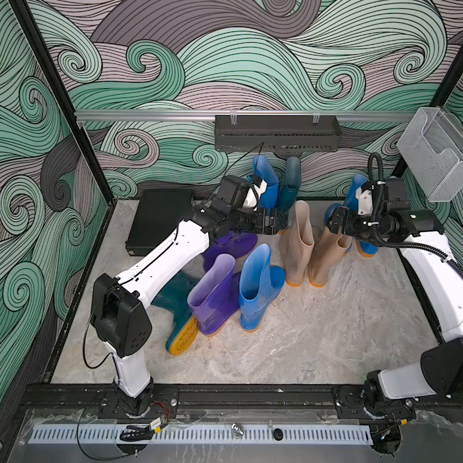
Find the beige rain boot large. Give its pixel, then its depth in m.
(295, 252), 0.815 m
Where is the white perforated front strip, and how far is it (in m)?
(288, 434), 0.710 m
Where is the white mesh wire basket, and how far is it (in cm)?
(437, 151), 80.4 cm
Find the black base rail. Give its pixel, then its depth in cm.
(39, 401), 75.9 cm
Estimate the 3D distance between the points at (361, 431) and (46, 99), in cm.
125.8
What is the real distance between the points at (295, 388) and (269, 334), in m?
0.155
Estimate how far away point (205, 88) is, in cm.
93.0
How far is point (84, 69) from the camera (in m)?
0.875
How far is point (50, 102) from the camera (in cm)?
88.7
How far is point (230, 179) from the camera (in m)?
0.622
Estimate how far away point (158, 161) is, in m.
1.142
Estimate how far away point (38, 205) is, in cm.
83.4
